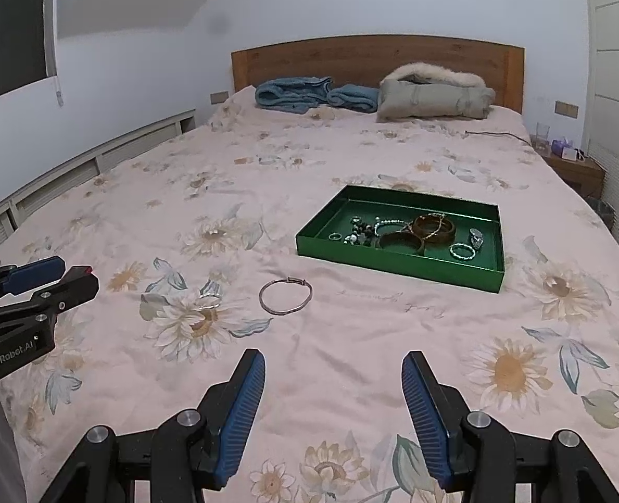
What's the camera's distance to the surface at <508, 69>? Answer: About 135 cm from the camera.
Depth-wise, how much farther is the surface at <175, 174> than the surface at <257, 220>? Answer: 39 cm behind.
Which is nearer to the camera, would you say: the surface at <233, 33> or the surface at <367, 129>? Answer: The surface at <367, 129> sits closer.
